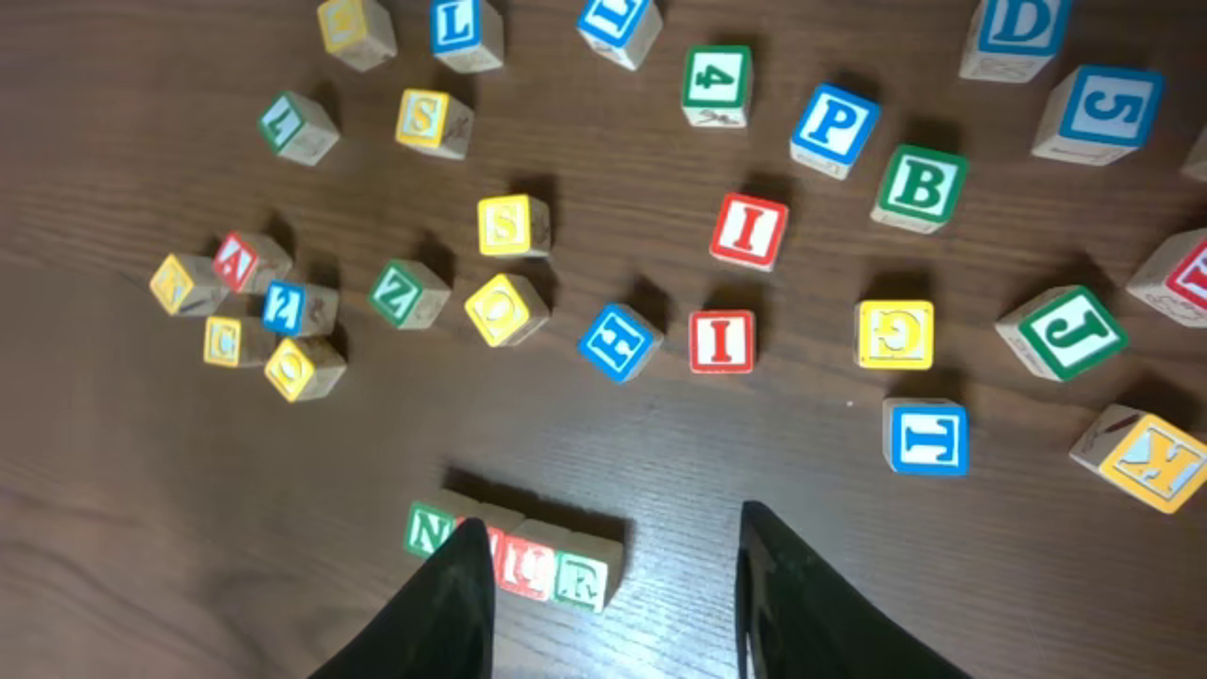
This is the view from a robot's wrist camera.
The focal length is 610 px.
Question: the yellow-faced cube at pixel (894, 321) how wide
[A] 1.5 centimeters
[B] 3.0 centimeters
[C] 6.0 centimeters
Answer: [B] 3.0 centimeters

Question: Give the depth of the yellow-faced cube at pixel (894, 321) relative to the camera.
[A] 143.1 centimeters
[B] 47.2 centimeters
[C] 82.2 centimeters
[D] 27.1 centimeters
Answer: [D] 27.1 centimeters

